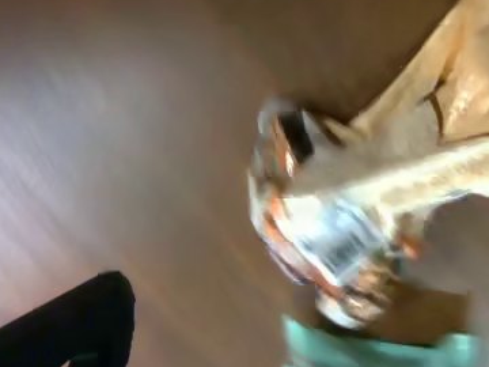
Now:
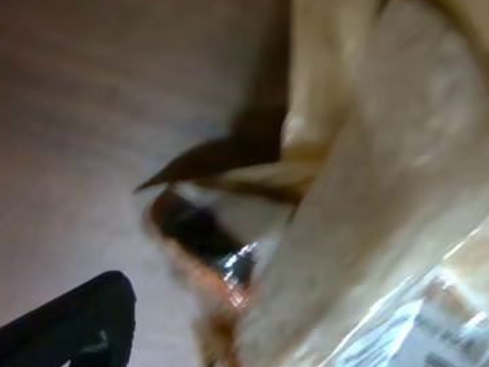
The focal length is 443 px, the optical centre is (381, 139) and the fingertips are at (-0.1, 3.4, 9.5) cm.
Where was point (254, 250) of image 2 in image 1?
[314, 155]
